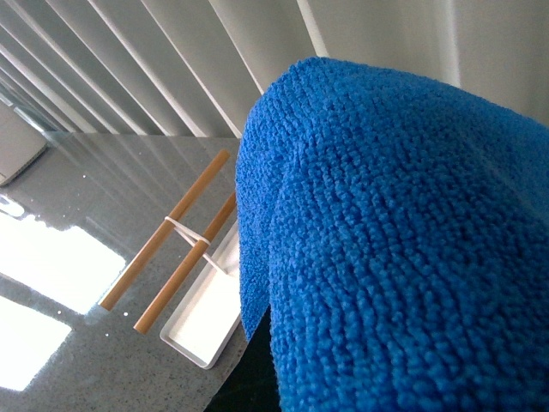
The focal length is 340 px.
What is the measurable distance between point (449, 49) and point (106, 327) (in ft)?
2.02

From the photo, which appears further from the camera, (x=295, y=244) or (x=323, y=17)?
(x=323, y=17)

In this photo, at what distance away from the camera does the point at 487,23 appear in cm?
34.0

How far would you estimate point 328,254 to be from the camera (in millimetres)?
62

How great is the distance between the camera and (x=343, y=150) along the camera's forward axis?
6.7 centimetres

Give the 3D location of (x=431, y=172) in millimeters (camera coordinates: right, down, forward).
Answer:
(29, -7, 63)

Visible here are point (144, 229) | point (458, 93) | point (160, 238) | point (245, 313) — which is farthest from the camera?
point (144, 229)

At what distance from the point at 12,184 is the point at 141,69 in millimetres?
781

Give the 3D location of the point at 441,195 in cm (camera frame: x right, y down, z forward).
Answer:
(3.0, -0.3, 6.1)

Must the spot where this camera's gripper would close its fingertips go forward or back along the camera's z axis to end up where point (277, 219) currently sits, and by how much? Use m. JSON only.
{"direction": "back", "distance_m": 0.029}

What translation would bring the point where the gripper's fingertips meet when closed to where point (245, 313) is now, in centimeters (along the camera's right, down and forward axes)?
(-1.7, 1.2, 1.2)

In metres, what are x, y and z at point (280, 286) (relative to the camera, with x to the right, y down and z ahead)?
(0.001, 0.015, 0.066)

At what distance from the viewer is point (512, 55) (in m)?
0.36

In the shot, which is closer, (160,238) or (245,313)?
(245,313)

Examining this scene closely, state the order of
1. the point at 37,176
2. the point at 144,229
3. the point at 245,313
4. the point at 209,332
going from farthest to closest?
1. the point at 37,176
2. the point at 144,229
3. the point at 209,332
4. the point at 245,313

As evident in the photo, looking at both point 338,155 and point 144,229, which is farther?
point 144,229

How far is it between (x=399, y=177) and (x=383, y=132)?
0.01m

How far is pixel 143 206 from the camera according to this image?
73.1 centimetres

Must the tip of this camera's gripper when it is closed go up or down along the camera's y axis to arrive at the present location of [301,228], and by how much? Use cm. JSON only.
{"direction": "up", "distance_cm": 1.9}

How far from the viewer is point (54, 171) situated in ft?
3.51

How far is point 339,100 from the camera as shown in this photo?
75 millimetres

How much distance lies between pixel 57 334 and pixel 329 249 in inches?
26.79

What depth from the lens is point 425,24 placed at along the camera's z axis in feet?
1.31

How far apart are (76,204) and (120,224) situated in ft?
0.80

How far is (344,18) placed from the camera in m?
0.42

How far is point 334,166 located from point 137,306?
1.787ft

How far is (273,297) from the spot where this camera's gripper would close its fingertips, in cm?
3.3
